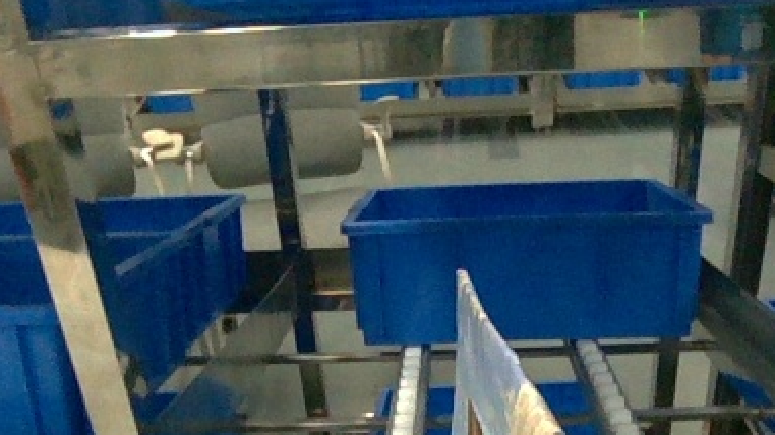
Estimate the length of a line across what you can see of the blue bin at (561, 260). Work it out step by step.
Real size ≈ 44.0 cm
Opposite edges: (352, 267), (697, 256)
Size in pixels = √((697 - 352)² + (267 - 256)²) = 345 px
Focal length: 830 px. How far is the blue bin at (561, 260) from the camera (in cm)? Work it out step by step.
Depth = focal length · real size / size in pixels = 830 · 44.0 / 345 = 105.9 cm
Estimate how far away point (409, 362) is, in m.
1.05
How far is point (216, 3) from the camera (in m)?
0.54
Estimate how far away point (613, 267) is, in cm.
104.6
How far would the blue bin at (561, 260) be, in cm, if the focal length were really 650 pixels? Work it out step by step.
Depth = focal length · real size / size in pixels = 650 · 44.0 / 345 = 82.9 cm
